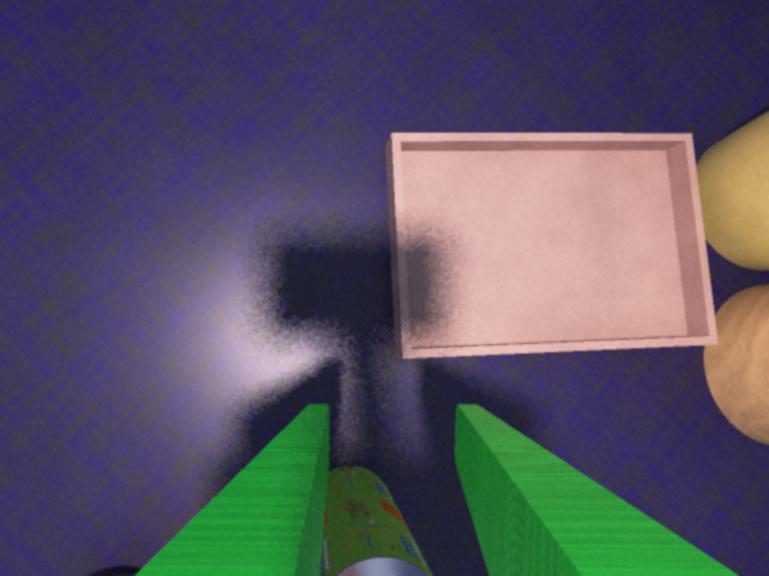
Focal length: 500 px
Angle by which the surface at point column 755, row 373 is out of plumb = 1 degree
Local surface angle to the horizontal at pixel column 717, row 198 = 84 degrees
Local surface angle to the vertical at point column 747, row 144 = 5 degrees
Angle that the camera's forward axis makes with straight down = 10 degrees
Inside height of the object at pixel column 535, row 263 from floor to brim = 1.9 centimetres
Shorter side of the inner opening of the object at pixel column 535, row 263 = 13.1 centimetres
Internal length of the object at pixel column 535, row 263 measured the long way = 19.5 centimetres
